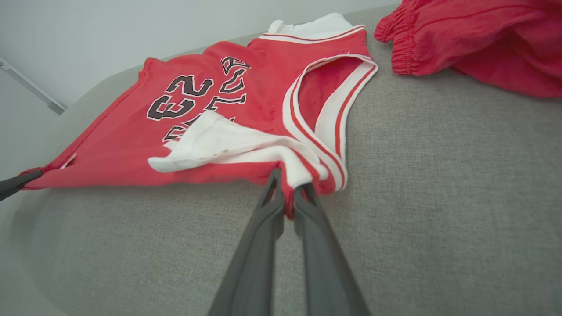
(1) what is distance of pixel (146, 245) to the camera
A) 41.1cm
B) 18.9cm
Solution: B)
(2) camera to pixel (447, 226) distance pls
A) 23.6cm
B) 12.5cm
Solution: B)
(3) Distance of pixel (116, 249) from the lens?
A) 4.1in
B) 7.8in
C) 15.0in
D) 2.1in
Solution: B)
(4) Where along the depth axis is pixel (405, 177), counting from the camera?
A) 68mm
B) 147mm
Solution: B)
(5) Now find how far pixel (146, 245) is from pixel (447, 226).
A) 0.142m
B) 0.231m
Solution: B)
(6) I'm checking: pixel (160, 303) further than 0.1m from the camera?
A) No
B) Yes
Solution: B)
